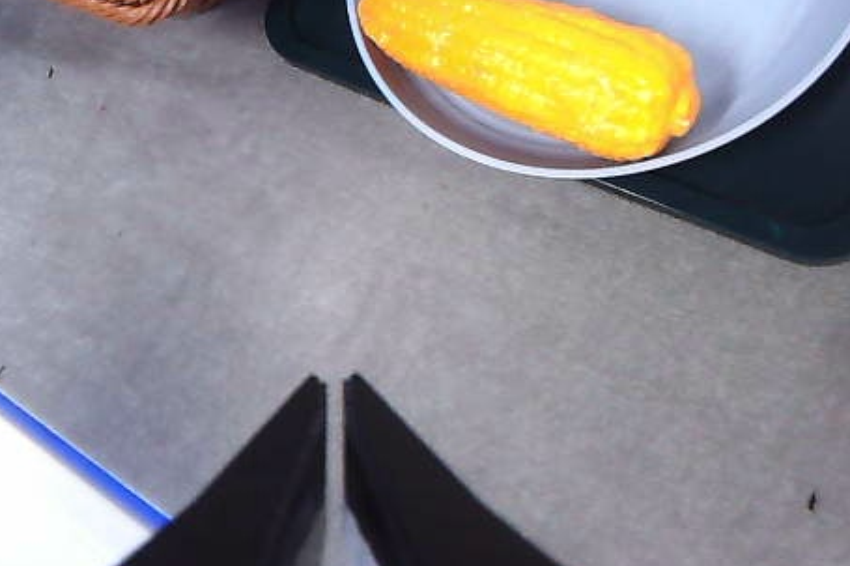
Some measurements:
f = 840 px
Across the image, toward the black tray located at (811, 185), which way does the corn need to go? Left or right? right
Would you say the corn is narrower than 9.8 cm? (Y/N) Y
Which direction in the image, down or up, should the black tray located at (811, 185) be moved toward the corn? up
